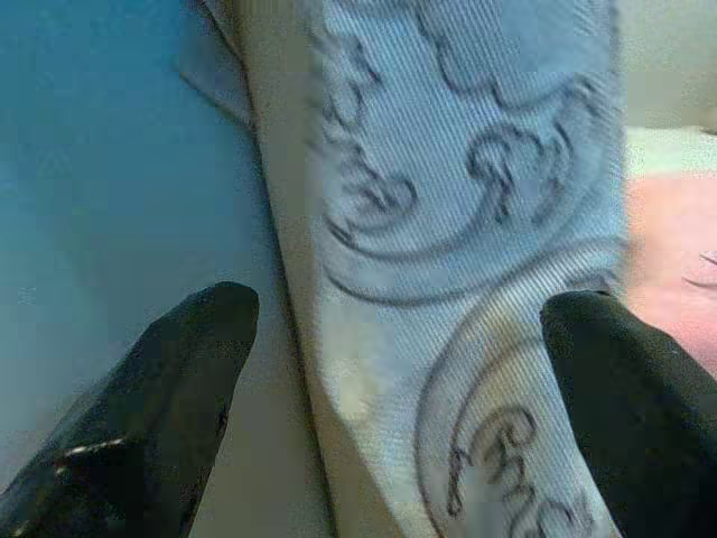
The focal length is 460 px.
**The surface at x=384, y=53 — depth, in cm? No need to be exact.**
10cm

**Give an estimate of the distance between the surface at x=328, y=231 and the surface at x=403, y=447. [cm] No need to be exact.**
6cm

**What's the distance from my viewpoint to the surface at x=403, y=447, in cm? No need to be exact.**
12cm

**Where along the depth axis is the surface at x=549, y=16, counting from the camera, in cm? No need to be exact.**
10cm

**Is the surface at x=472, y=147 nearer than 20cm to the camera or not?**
yes

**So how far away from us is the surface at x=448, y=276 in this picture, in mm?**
117mm

